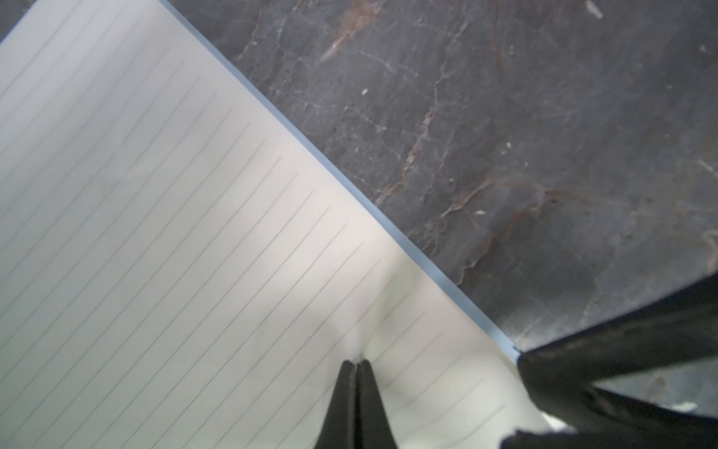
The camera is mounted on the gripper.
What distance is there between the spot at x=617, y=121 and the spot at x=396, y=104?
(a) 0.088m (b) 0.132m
a
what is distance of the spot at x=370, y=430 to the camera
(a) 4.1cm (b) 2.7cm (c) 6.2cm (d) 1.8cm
c
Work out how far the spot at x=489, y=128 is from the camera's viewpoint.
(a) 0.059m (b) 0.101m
b
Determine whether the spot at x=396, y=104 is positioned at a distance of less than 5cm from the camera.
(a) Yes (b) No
b
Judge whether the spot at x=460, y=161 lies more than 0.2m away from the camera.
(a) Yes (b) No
b
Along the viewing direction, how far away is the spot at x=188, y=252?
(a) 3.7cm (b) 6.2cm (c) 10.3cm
c
